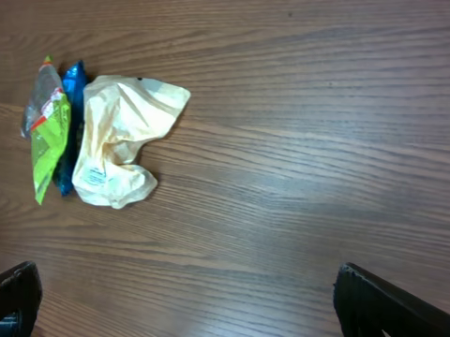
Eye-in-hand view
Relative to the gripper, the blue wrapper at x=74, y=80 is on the left.
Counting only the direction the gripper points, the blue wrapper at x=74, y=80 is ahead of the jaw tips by 35.9 centimeters.
